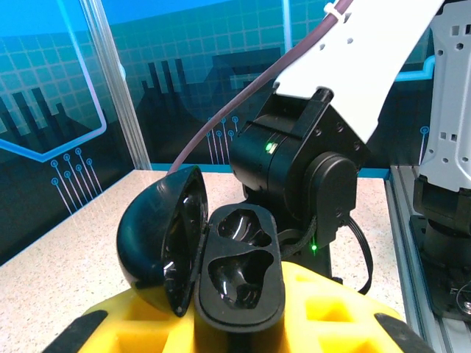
**To pick up the glossy black charging case at column 174, row 253, how wide is it across? No need to be exact.**
Around 4 cm

**Quick one: depth of the glossy black charging case at column 174, row 253? No need to be exact.**
Around 6 cm

